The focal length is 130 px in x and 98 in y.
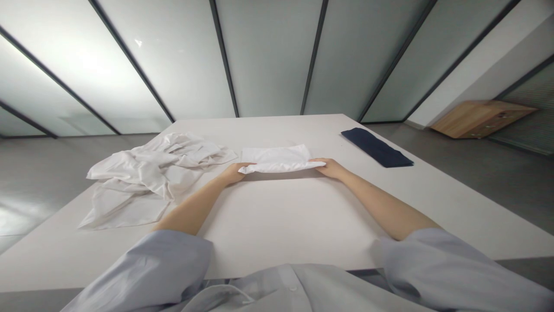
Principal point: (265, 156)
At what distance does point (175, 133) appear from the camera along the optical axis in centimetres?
58.7

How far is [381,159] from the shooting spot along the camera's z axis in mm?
539

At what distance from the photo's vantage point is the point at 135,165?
422 millimetres

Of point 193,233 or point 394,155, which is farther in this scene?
point 394,155

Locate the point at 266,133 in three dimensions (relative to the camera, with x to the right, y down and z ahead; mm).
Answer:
(8, -174, 759)

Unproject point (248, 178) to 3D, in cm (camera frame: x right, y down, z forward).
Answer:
(-5.8, 9.7, 46.1)

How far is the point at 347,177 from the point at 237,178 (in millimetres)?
325

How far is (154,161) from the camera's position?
429 millimetres

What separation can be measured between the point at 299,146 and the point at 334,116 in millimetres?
592

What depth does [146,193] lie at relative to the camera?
42.4cm

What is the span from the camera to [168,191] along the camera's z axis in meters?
0.376

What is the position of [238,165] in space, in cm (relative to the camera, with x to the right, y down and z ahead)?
(-8.6, 3.6, 43.8)

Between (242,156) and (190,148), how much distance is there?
0.716 feet

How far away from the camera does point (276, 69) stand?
162.2 centimetres

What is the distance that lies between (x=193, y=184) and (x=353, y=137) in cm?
75.1

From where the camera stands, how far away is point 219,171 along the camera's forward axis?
0.507 meters

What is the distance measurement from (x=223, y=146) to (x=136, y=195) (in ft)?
1.189

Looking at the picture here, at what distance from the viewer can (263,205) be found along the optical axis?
0.370 metres

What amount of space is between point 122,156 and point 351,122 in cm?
114.9
